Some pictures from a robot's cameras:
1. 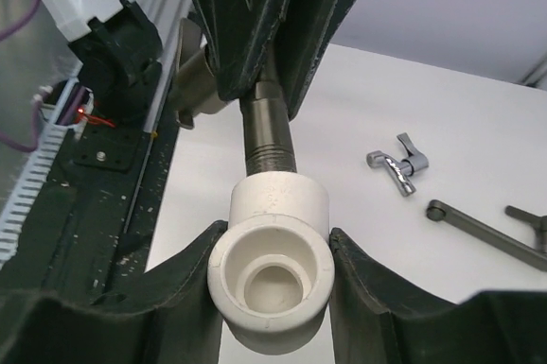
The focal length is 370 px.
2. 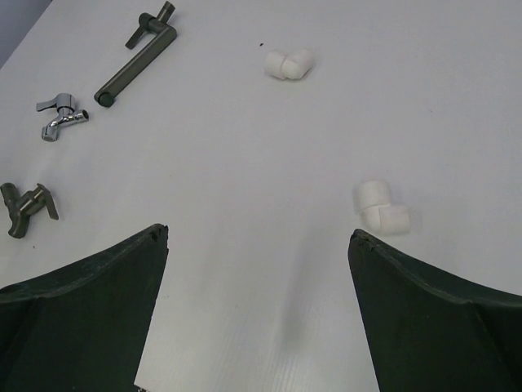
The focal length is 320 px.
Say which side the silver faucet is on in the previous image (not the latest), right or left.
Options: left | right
right
